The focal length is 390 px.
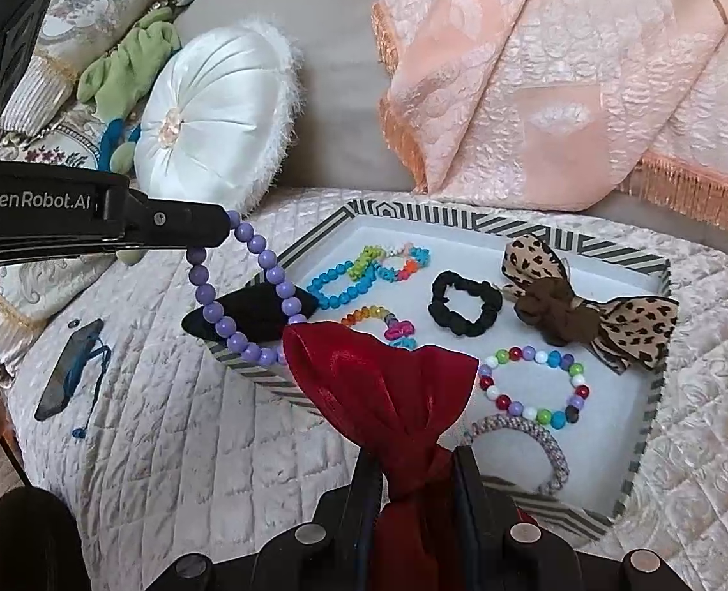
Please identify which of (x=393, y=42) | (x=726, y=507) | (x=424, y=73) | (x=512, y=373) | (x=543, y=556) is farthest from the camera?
(x=393, y=42)

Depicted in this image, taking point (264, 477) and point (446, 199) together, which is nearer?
point (264, 477)

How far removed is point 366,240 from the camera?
423 mm

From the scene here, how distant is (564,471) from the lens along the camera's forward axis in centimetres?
17.5

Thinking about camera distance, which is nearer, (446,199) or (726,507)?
(726,507)

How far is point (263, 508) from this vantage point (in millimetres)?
209

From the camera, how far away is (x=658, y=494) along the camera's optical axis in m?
0.15

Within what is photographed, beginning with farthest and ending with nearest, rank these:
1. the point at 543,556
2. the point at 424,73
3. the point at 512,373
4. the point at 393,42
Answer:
the point at 393,42 > the point at 424,73 > the point at 512,373 > the point at 543,556

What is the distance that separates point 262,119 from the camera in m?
0.51

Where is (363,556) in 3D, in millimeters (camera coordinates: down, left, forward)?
(52, 1, 67)

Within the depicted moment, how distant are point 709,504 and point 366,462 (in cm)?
20.4

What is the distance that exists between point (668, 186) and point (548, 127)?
0.14 metres

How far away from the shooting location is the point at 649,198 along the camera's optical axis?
0.32 m

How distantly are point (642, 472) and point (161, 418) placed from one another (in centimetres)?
35.7

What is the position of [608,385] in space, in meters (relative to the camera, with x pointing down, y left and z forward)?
(0.053, -0.157, 0.214)

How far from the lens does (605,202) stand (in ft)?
1.19

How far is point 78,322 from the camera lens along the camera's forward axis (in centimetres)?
51.4

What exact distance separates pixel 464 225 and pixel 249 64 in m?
0.41

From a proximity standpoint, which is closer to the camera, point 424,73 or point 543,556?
point 543,556

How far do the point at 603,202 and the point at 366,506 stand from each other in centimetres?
41.3

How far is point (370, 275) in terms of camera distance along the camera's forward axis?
36.0cm

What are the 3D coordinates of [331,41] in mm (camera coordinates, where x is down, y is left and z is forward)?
(-384, 58, 502)

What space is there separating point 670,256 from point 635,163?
0.326ft
